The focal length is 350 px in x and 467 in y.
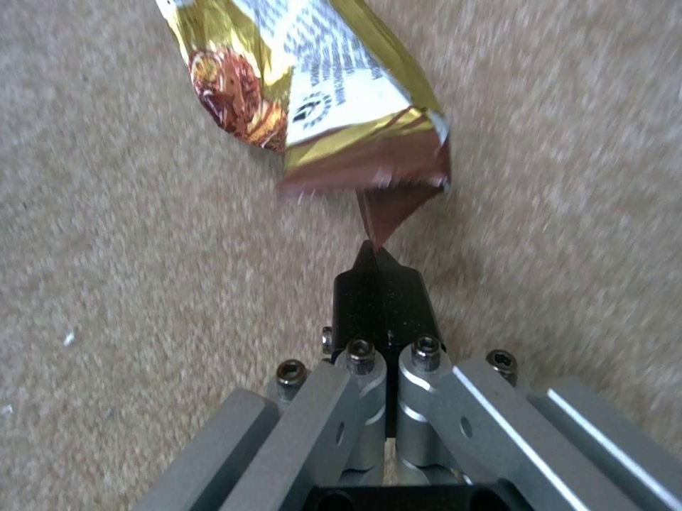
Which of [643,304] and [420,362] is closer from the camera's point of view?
[420,362]

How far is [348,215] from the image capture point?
0.16 metres

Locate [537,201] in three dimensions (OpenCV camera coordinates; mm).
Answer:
(90, -18, 158)

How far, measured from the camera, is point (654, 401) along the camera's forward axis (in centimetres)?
13.5

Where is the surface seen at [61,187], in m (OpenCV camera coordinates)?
(-0.151, -0.027, 0.183)

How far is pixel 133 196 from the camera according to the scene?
0.18m

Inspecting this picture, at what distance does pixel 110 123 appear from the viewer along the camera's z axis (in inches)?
7.50

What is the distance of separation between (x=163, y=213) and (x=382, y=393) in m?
0.14

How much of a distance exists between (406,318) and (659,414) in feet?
0.36

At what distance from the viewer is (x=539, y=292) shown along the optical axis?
150mm

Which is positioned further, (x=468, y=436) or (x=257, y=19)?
(x=257, y=19)

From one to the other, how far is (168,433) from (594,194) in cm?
20.9

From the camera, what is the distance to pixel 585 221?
0.16 m

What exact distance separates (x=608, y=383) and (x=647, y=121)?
3.86 inches

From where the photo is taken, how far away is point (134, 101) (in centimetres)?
19.3

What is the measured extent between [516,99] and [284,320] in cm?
14.0

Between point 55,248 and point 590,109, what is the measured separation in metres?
0.27

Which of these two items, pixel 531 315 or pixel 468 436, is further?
pixel 531 315

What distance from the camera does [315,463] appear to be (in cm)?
7.1

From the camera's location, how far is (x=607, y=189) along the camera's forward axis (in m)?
0.16

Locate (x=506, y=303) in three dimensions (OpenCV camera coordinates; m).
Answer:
(0.072, 0.017, 0.151)
